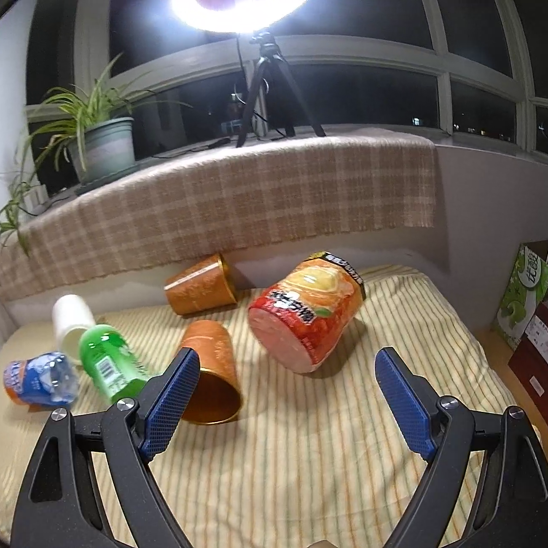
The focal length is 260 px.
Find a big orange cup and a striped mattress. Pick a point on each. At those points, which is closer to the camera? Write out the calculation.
Big orange cup: pixel (310, 312), depth ≈ 20.4 cm
Striped mattress: pixel (314, 472), depth ≈ 15.6 cm
Comparison: 15.6 < 20.4
Closer to the camera: striped mattress
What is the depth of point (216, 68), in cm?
72.5
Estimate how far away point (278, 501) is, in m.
0.138
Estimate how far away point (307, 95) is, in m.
0.855
